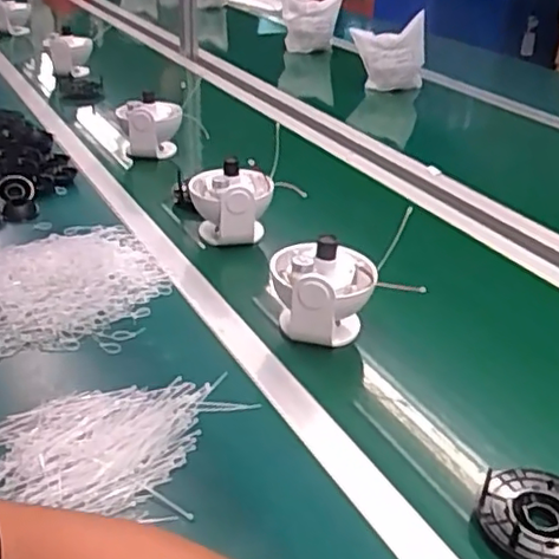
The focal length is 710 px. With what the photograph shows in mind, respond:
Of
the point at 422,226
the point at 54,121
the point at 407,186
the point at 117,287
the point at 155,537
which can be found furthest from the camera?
the point at 54,121

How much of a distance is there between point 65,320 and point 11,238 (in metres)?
0.27

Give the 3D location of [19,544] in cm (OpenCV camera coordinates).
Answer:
(-13.8, 14.0, 37.2)

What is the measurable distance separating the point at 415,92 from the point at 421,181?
530 millimetres

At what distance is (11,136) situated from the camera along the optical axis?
1248 millimetres

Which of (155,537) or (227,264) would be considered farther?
(227,264)

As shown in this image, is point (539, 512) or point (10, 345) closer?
point (539, 512)

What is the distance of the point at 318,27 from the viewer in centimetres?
188.1

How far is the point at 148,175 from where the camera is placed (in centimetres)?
124.5

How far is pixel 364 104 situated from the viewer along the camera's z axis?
168.7 cm

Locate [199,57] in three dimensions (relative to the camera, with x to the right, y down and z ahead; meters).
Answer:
(-0.210, -0.575, 1.833)

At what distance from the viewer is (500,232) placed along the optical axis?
1068 millimetres

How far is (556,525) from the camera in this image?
570mm

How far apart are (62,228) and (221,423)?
0.45m

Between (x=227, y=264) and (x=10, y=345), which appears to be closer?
(x=10, y=345)

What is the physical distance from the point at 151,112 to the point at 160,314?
0.50 metres

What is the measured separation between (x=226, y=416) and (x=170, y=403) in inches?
2.18

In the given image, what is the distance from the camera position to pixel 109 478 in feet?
1.98

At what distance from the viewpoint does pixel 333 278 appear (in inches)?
30.10

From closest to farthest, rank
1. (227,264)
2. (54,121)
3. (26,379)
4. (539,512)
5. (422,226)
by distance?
1. (539,512)
2. (26,379)
3. (227,264)
4. (422,226)
5. (54,121)

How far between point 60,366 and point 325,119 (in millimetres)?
889

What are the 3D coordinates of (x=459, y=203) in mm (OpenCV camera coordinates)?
(284, -120, 1143)

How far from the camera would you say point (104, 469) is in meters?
0.61
